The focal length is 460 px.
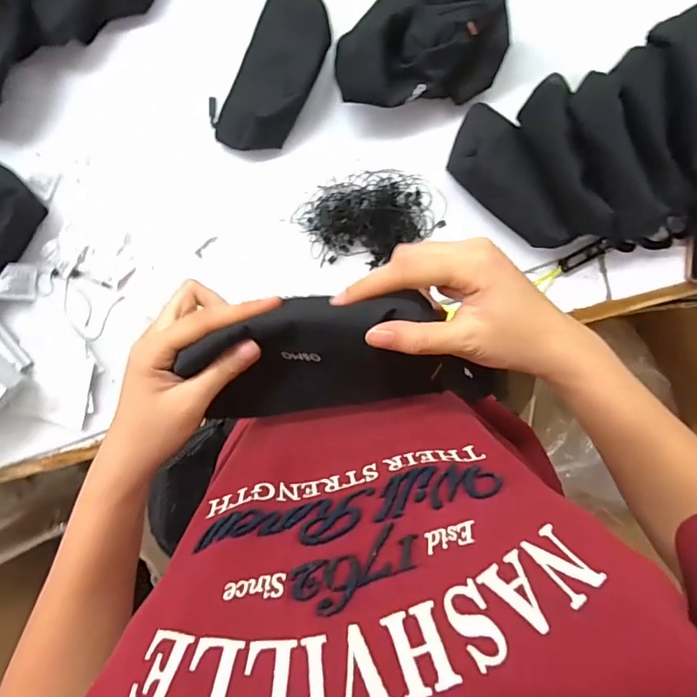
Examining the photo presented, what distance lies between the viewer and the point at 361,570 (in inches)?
7.93

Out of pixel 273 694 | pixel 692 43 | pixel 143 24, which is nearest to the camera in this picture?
pixel 273 694

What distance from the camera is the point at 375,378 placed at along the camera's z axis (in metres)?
0.332

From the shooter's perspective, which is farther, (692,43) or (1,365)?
(1,365)

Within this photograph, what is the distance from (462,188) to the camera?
1.794 feet

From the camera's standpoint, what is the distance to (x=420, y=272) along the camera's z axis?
255 mm

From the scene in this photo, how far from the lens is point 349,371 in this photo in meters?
0.330

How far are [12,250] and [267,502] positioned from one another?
1.686 feet

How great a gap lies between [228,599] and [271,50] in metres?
0.527

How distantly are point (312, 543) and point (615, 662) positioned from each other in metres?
0.125

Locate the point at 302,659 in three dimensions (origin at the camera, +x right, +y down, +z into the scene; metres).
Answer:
(-0.017, 0.117, 0.181)

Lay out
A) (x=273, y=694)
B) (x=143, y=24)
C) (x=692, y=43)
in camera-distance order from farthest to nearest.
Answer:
(x=143, y=24), (x=692, y=43), (x=273, y=694)

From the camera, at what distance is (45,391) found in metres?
0.606

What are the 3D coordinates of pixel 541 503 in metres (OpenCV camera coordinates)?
(0.089, 0.071, 0.214)

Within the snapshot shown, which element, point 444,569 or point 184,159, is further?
point 184,159

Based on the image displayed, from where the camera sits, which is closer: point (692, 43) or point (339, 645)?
point (339, 645)

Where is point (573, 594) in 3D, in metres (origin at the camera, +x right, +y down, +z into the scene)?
(0.086, 0.093, 0.178)

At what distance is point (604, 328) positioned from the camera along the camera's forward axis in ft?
3.598

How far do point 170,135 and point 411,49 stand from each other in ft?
0.989

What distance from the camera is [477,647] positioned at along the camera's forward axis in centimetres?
17.4

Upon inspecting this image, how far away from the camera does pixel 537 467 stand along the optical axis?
366 mm

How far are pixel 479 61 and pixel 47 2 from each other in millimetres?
484

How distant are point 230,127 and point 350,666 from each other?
53.3 centimetres
